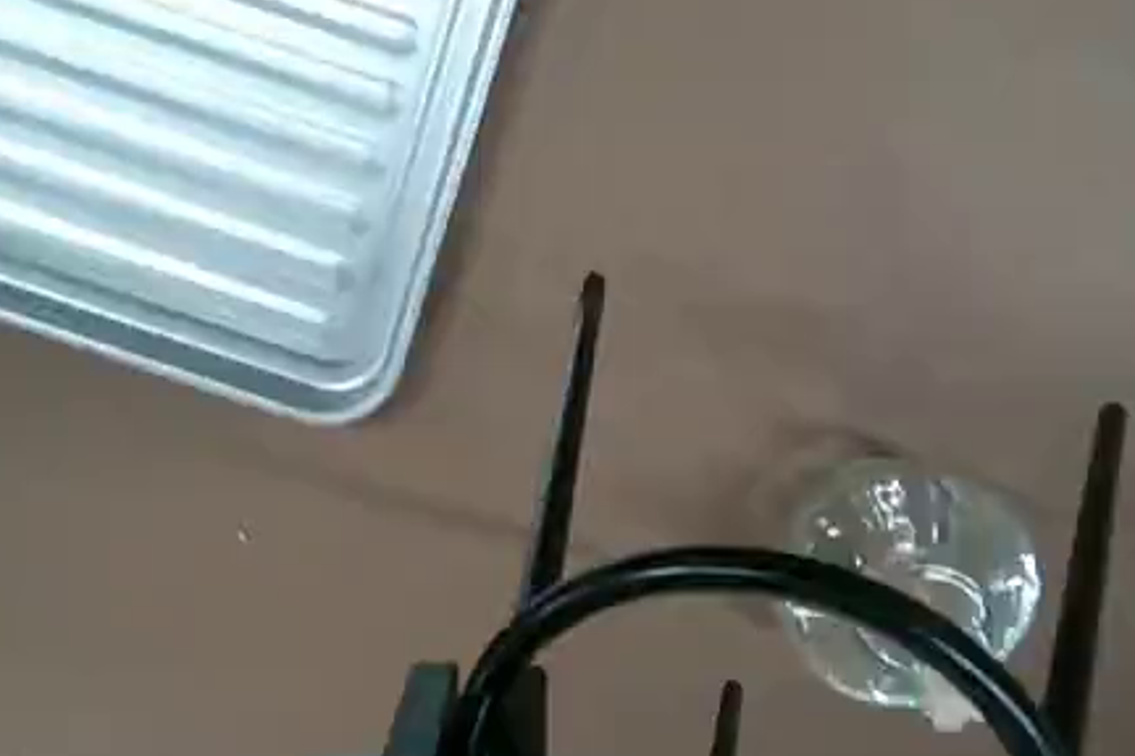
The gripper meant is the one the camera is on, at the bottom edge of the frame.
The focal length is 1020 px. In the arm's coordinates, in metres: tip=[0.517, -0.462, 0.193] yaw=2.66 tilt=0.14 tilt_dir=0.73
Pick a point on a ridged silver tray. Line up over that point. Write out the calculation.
Ridged silver tray: pixel (124, 80)
Going straight down, the gripper lands at: (548, 393)
Offset right in the picture: about -0.136 m
Offset up in the picture: about 0.104 m
Picture right, in the arm's axes = (cos(yaw), sin(yaw)) = (cos(2.66), sin(2.66)) = (-0.886, 0.463)
Picture up, in the arm's axes = (-sin(yaw), cos(yaw)) = (-0.463, -0.886)
Move = offset right * picture right + offset up * picture up = -0.136 * (-0.886, 0.463) + 0.104 * (-0.463, -0.886) = (0.072, -0.155) m
Goal = tip + move = (0.517, -0.462) + (0.072, -0.155) = (0.589, -0.617) m
Distance to move = sqrt(0.072^2 + (-0.155)^2) = 0.171 m
Lined up to begin with (within 0.02 m)? 0.171 >= 0.02, so no
